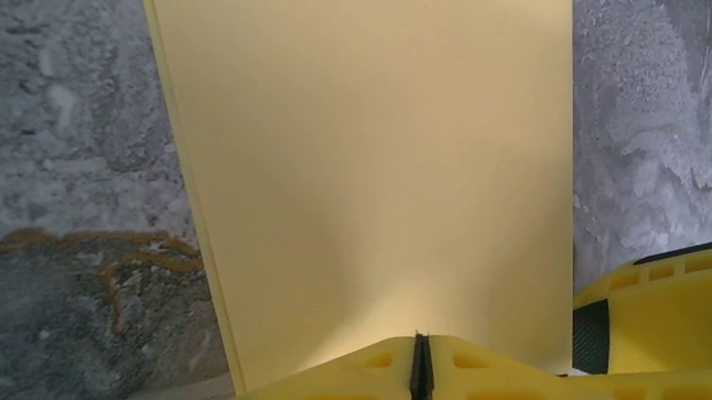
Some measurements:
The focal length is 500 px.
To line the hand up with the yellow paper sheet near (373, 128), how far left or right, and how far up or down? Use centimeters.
Go 0.9 centimetres to the left and 3.9 centimetres up.
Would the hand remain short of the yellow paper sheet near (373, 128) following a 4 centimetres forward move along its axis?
No
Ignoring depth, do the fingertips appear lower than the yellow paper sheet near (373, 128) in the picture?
Yes.
